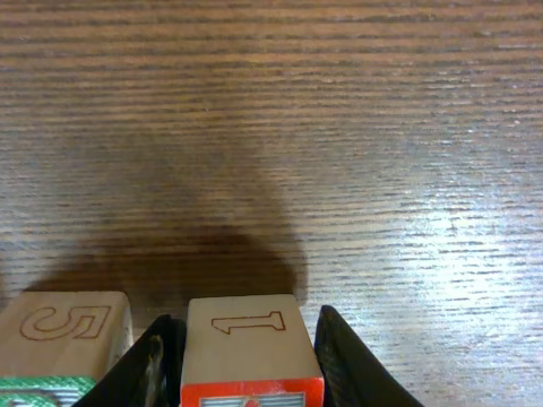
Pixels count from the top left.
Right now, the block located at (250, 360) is 0.7 inches from the gripper tips.
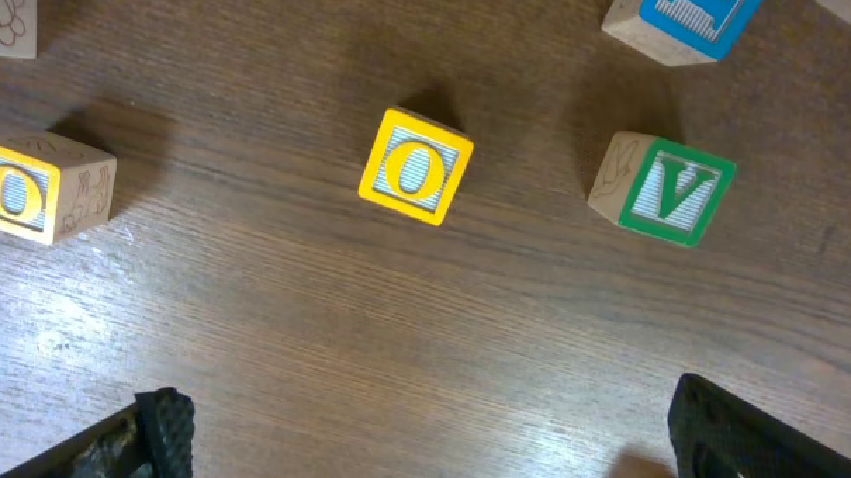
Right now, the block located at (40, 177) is 5.9 inches from the gripper tips.
